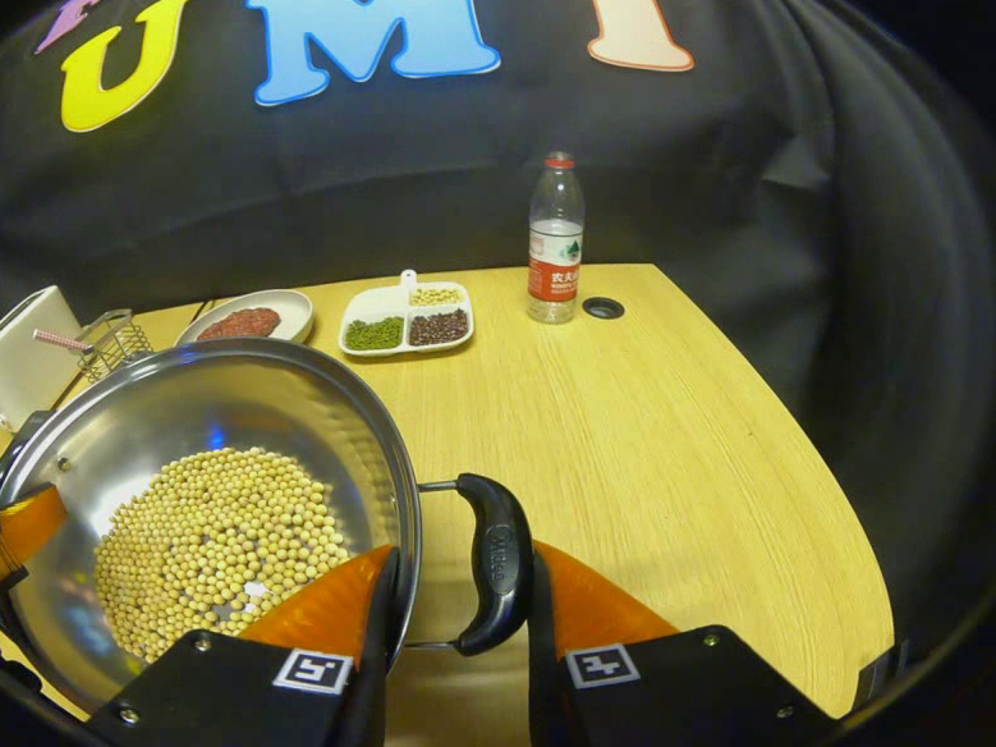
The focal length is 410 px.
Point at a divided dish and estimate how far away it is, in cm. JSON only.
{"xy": [405, 319], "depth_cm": 49.2}
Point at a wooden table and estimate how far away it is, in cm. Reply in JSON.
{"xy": [676, 447], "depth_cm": 30.8}
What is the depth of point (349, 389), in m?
0.185
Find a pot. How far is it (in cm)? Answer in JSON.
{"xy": [191, 421], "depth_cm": 22.8}
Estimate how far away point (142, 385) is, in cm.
21.4
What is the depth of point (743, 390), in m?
0.349
